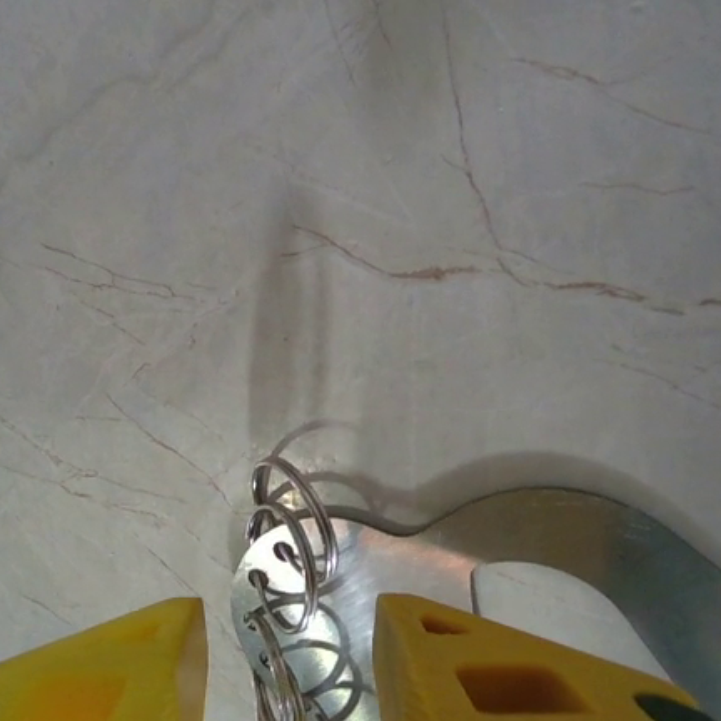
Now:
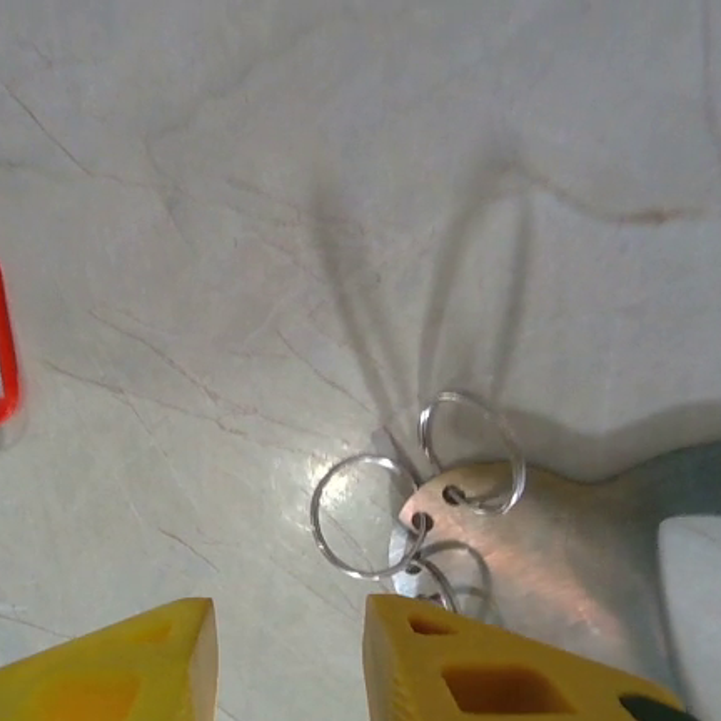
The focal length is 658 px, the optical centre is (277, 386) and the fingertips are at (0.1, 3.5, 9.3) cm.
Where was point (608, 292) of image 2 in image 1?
[401, 347]
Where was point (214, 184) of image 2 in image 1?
[31, 248]
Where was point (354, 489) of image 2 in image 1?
[195, 547]
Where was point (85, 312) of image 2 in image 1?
out of view
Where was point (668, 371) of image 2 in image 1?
[463, 424]
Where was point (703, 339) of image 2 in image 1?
[490, 392]
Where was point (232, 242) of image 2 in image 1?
[54, 306]
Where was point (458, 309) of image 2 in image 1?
[269, 368]
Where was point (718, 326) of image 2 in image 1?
[502, 378]
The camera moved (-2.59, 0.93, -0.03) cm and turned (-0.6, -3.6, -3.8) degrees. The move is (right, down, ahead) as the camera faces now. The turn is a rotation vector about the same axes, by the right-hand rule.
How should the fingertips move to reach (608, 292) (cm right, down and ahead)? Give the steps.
In image 1: (401, 347)
Lens distortion: small
Corrected for the turn = (401, 347) rotated by (0.6, 3.6, 3.8) degrees = (447, 349)
Disparity in x = 447 - 608 = -161 px
Pixels from centre = 447 - 277 = 170 px
Depth = (focal length * move right - pixels from centre * move ahead) / disparity = (658 * (-2.59) - 170 * (-0.03)) / (-161) = (-1704.22 - (-5.1)) / (-161) = -1699.12 / (-161) = 10.6 cm
Right of the camera = (x - centre x) * depth / focal length = (608 - 277) * 10.6 / 658 = 5.3 cm
Down from the camera = (y - centre y) * depth / focal length = (292 - 386) * 10.6 / 658 = -1.5 cm
From the fingertips = (right, down, depth) - fingertips = (5.3, -1.5, 10.6) - (0.1, 3.5, 9.3) = (5.2, -5.0, 1.3) cm
Between the fingers? no
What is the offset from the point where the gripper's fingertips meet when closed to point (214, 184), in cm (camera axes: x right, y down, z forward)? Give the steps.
In image 1: (31, 248)
Lens distortion: small
Corrected for the turn = (31, 248) rotated by (0.6, 3.6, 3.8) degrees = (86, 229)
Disparity in x = 86 - 214 = -128 px
Pixels from centre = 86 - 277 = -191 px
Depth = (focal length * move right - pixels from centre * move ahead) / disparity = (658 * (-2.59) - (-191) * (-0.03)) / (-128) = (-1704.22 - 5.73) / (-128) = -1709.95 / (-128) = 13.4 cm
Right of the camera = (x - centre x) * depth / focal length = (214 - 277) * 13.4 / 658 = -1.3 cm
Down from the camera = (y - centre y) * depth / focal length = (184 - 386) * 13.4 / 658 = -4.1 cm
From the fingertips = (right, down, depth) - fingertips = (-1.3, -4.1, 13.4) - (0.1, 3.5, 9.3) = (-1.4, -7.6, 4.1) cm
Between the fingers? no
